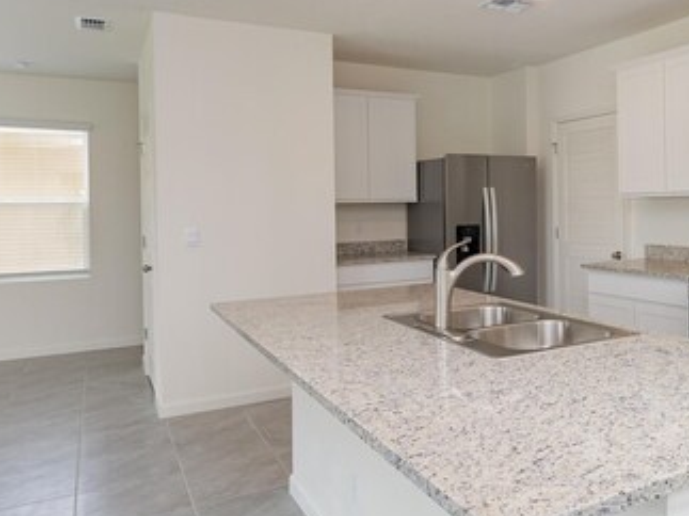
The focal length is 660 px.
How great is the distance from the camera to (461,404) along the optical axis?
1343 mm

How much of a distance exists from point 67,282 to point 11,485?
10.4 feet

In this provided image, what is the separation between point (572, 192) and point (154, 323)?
126 inches

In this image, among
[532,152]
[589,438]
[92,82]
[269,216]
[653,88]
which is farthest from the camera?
[92,82]

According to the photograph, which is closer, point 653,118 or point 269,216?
point 653,118

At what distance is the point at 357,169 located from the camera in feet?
16.9

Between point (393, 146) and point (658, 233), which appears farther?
point (393, 146)

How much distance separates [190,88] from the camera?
14.0 feet

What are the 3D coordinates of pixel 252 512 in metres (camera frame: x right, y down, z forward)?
(-0.36, 1.09, 3.00)

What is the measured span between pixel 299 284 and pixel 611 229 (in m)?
2.30

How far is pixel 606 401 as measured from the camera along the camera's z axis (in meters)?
1.28

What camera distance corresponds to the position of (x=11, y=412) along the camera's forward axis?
4.76 metres

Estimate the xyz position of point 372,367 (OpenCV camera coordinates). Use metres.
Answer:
(0.08, 0.28, 1.69)

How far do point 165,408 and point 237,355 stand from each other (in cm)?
52

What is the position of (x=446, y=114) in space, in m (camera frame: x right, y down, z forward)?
(0.93, -1.29, 5.79)

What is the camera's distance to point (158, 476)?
349 centimetres

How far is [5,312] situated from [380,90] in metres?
3.72

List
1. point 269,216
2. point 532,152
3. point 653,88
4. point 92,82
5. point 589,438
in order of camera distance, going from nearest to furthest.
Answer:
point 589,438 → point 653,88 → point 269,216 → point 532,152 → point 92,82

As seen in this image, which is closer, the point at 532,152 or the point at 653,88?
the point at 653,88

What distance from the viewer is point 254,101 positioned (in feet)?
14.5

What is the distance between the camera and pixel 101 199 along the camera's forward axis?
6.50 meters

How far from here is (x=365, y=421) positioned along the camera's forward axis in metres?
1.30

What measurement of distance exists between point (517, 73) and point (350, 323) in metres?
3.98
